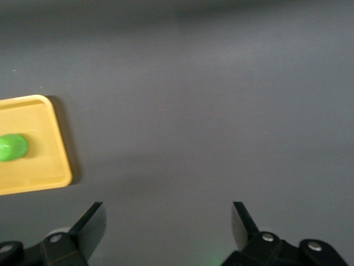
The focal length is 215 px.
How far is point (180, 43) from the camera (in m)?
0.54
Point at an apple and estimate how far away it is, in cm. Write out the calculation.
Position in the image: (12, 146)
Endpoints: (14, 133), (14, 159)
Size in pixels = 159 - 133 = 26 px
Real size ≈ 7.2 cm
Depth = focal length * real size / size in pixels = 215 * 7.2 / 26 = 59.5 cm
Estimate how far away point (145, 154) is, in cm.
60.7
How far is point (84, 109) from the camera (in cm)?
58.5
